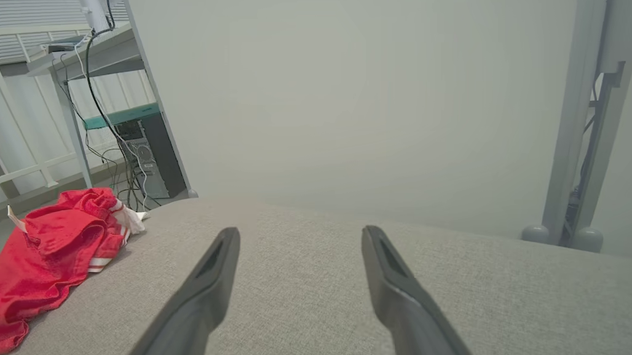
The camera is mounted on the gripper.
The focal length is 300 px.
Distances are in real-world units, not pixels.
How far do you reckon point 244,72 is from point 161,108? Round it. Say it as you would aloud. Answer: thirty-six centimetres
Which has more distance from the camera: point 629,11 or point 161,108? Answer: point 161,108
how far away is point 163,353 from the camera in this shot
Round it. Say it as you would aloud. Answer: six centimetres
